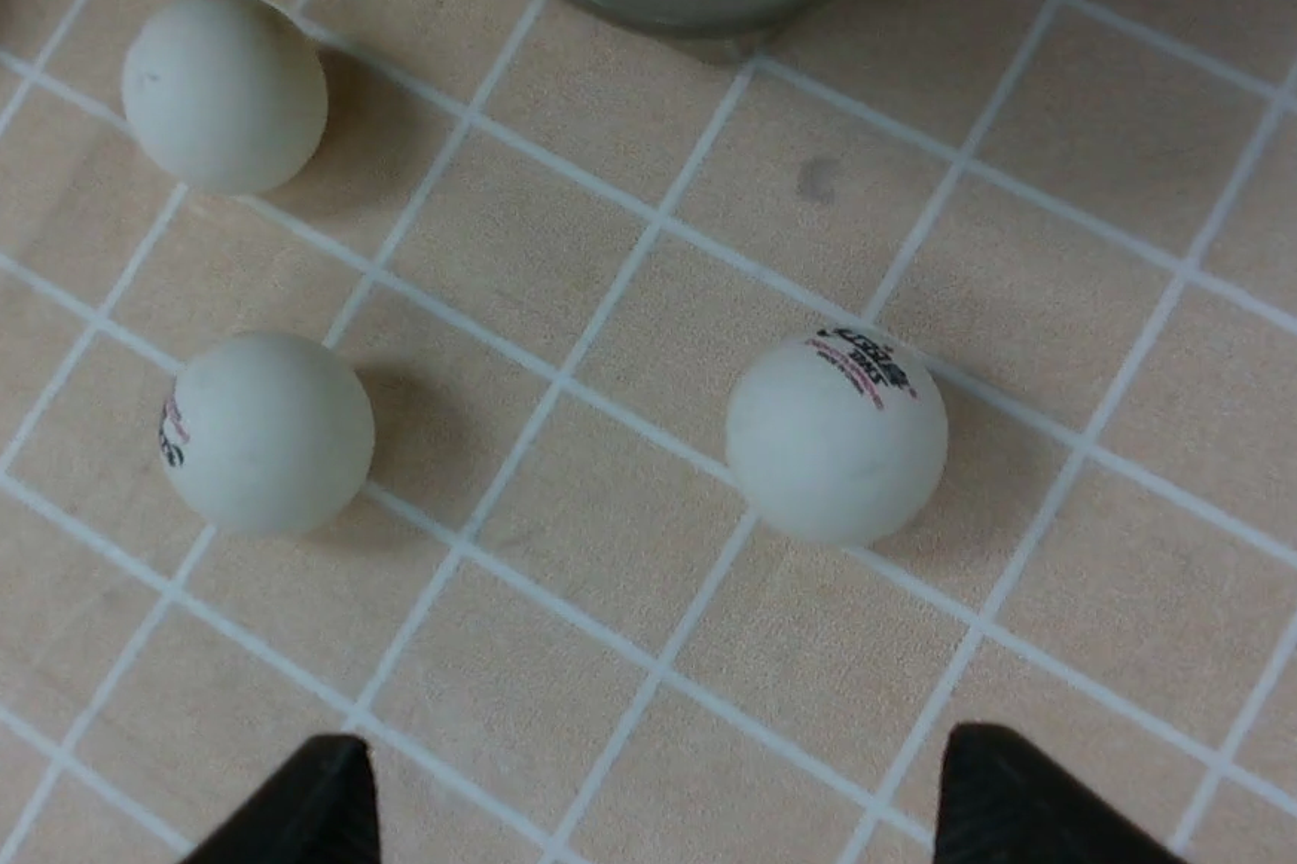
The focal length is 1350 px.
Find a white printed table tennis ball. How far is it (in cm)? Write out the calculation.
Location: (833, 421)
Edges: (726, 436), (946, 436)
Span in the image = 946 - 726 = 220 px
Physical span ~ 3.8 cm
Distance = focal length * physical span / span in the image = 1350 * 3.8 / 220 = 23.3 cm
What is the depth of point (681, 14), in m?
0.191
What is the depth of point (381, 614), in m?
0.275
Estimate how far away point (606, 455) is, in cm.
27.4
